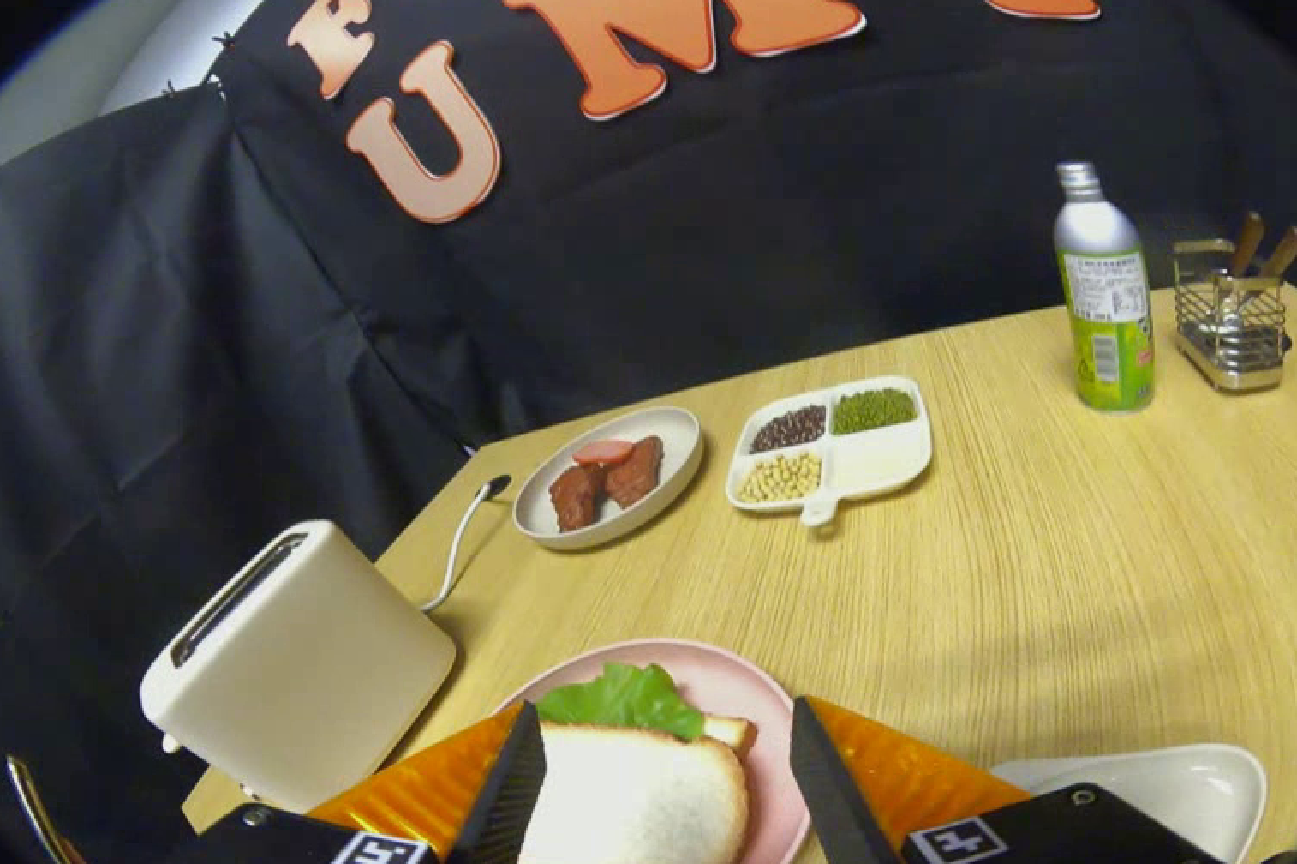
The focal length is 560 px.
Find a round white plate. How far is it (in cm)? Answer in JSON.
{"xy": [672, 422], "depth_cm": 58.6}
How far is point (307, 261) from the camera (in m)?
0.92
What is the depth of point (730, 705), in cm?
26.2
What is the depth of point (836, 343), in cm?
67.8
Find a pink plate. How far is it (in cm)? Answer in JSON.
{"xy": [725, 684], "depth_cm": 26.9}
